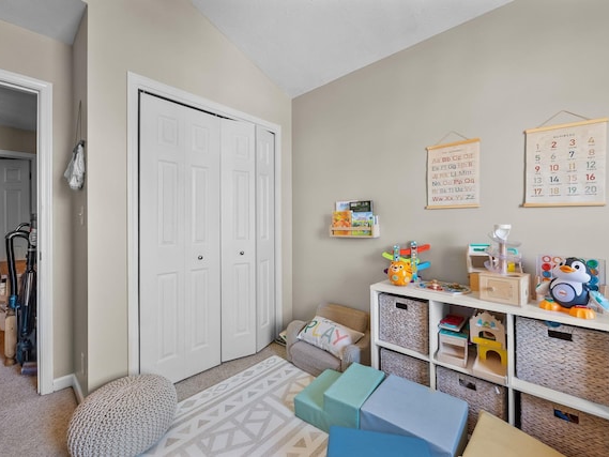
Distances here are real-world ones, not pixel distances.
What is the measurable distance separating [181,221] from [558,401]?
7.49ft

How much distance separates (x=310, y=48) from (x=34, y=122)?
3.16 metres

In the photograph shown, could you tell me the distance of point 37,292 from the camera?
1830mm

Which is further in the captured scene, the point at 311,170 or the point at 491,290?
the point at 311,170

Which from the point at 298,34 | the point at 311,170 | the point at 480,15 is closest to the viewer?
the point at 480,15

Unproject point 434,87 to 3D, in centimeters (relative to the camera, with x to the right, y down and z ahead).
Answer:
(87, -96, 187)

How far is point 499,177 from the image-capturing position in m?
1.65

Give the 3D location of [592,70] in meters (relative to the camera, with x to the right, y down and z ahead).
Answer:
(1.43, -0.79, 1.41)

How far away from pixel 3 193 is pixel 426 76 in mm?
5277

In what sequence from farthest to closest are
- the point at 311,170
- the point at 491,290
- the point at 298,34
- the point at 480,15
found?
1. the point at 311,170
2. the point at 298,34
3. the point at 480,15
4. the point at 491,290

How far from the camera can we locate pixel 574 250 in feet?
4.81

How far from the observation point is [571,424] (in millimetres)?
1231

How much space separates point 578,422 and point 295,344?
5.21ft

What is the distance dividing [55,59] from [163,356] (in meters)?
2.25

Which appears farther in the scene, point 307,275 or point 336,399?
point 307,275

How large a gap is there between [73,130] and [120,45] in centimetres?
68

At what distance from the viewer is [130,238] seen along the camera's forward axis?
172 cm

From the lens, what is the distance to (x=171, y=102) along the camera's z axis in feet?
6.34

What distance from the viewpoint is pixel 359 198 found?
2.27m

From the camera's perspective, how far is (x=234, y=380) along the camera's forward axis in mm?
1992

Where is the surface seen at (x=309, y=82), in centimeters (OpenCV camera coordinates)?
(4, -134, 250)

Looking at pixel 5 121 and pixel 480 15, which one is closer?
pixel 480 15

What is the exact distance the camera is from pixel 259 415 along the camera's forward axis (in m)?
1.61
